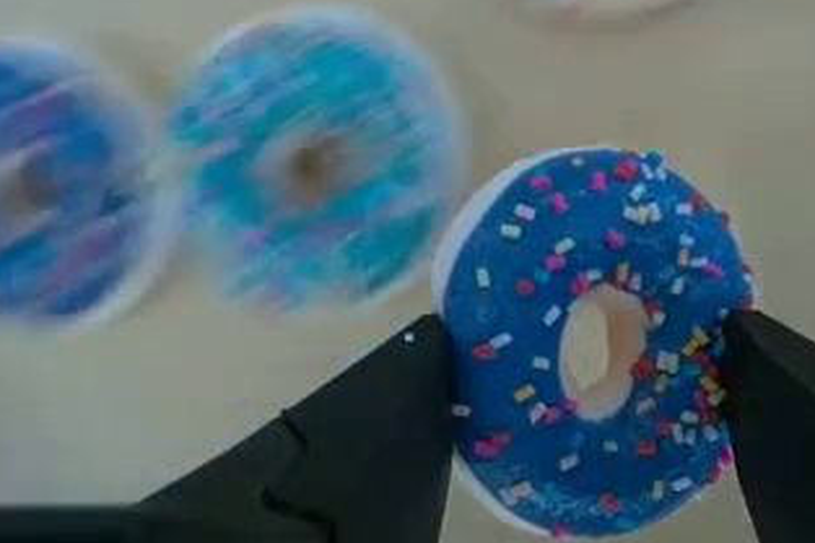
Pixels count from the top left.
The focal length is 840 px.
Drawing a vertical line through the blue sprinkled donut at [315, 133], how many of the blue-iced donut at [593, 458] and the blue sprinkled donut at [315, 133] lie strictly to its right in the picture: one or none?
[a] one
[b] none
[a] one
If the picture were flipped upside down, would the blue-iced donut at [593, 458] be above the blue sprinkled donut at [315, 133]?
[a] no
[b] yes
[b] yes
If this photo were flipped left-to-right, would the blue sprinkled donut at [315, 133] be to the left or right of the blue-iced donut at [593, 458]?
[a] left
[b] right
[b] right
